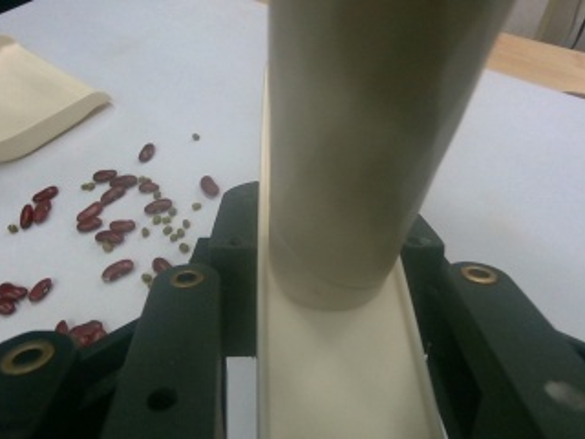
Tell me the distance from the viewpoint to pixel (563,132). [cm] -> 26 centimetres.
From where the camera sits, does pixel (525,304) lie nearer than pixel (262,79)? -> Yes.
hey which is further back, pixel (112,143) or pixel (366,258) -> Pixel (112,143).
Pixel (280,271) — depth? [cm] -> 8 centimetres.
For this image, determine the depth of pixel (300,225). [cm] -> 7 centimetres.
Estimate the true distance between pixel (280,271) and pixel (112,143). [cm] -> 25 centimetres.
